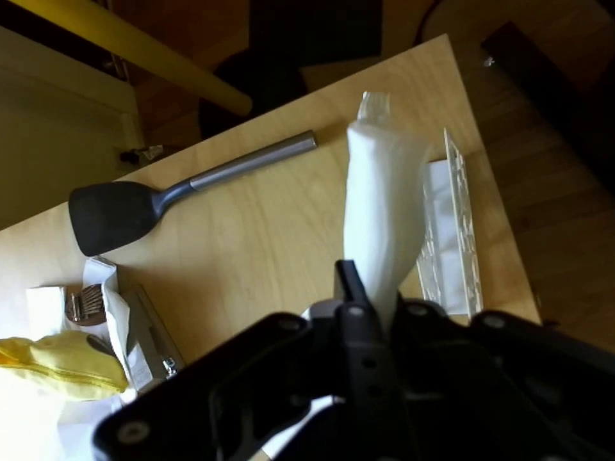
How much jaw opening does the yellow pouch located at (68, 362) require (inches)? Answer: 3.1 inches.
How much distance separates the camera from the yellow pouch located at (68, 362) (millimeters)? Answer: 603 millimeters.
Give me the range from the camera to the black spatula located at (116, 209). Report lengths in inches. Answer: 23.5 inches.
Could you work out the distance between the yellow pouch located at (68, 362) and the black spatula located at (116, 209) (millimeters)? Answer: 207 millimeters.
